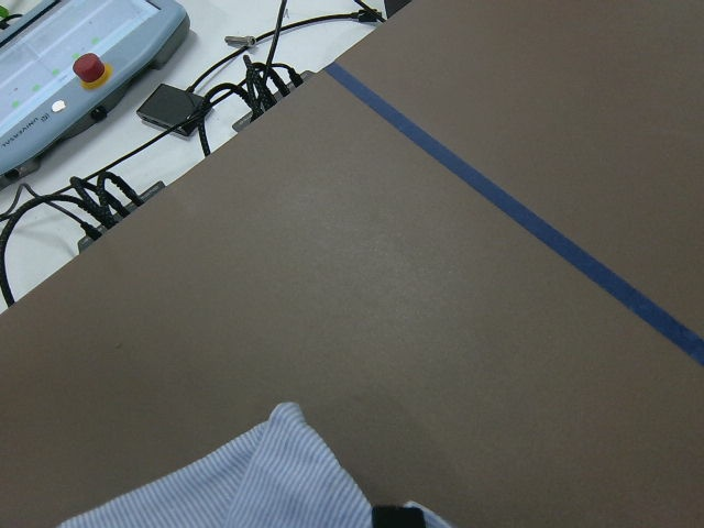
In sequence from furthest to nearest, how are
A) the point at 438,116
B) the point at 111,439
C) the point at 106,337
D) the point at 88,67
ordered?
the point at 88,67, the point at 438,116, the point at 106,337, the point at 111,439

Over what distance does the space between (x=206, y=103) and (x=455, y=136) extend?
25.4 centimetres

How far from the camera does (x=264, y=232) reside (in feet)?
1.009

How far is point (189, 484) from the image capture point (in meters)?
0.239

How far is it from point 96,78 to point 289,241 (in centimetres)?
36.9

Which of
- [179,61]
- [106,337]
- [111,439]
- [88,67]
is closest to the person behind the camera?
[111,439]

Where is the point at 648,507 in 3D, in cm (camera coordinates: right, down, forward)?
(11.7, 9.7, 20.1)

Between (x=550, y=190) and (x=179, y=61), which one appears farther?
(x=179, y=61)

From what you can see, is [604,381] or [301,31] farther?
[301,31]

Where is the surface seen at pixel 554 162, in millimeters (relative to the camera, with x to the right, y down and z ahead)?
(113, -56, 285)

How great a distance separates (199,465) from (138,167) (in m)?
0.355

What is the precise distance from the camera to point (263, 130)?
34.9 centimetres

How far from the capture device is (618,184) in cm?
27.0

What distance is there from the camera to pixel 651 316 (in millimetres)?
235

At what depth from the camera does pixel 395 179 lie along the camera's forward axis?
30.4 centimetres

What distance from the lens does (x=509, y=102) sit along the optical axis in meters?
0.312

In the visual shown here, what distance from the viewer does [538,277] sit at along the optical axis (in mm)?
256

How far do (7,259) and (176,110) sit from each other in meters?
0.219

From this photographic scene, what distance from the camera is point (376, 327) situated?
0.263m

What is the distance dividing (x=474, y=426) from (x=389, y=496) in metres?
0.049

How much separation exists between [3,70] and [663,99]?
670 mm

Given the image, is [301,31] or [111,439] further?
[301,31]

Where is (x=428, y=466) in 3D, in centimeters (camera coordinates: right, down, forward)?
(3.3, 9.1, 22.6)
